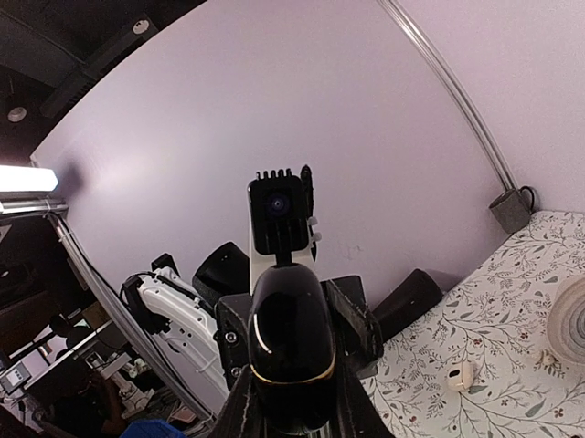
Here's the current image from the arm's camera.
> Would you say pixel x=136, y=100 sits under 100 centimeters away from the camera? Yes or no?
Yes
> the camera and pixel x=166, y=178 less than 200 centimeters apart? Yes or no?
Yes
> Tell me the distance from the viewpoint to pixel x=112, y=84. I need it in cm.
From the viewpoint of this photo, pixel x=112, y=84 is 65.6 centimeters away.
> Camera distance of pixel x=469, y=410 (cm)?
The depth of pixel x=469, y=410 is 34.4 centimeters.
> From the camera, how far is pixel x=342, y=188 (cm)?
Relative to the camera, pixel x=342, y=188 sits at a depth of 70.0 centimeters.
